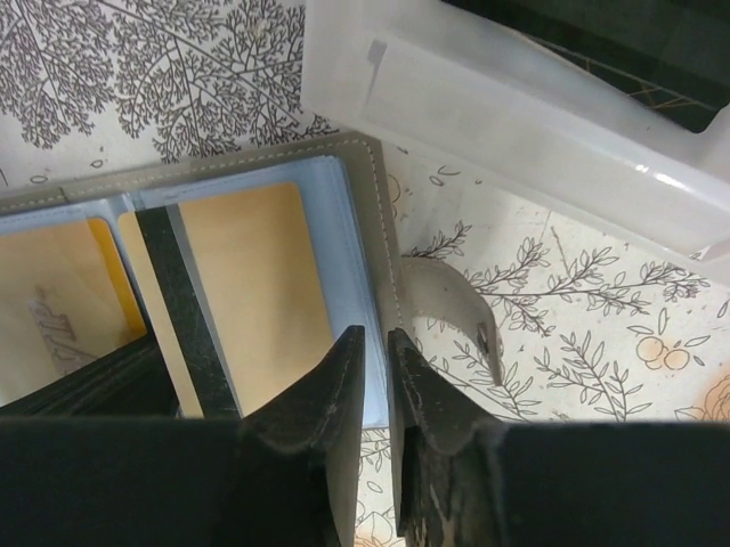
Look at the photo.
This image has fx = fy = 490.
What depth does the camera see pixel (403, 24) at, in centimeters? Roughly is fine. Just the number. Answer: 14
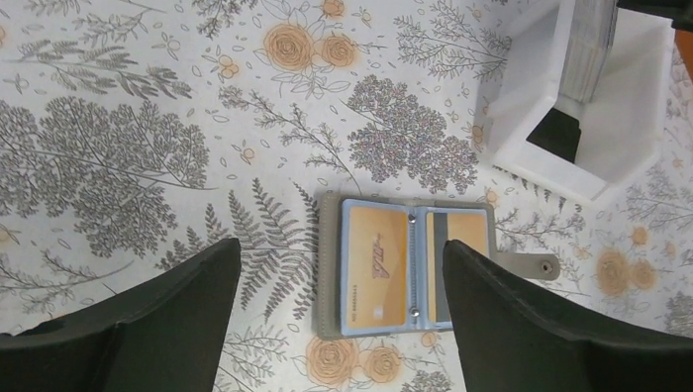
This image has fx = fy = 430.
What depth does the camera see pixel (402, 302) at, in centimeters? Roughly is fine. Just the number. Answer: 32
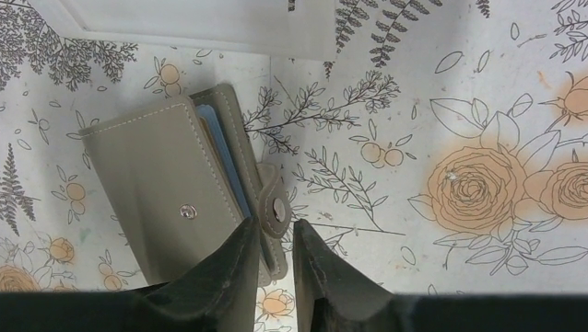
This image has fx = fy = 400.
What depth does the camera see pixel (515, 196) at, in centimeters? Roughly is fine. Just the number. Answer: 18
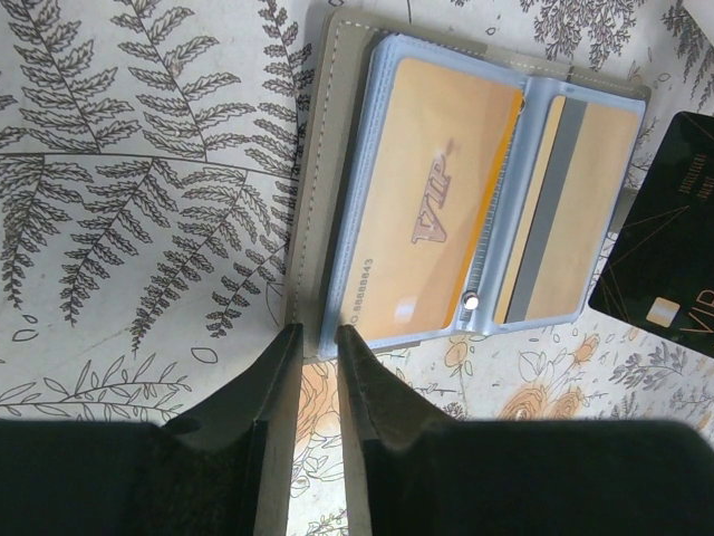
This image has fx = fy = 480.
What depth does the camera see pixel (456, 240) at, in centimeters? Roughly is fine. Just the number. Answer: 16
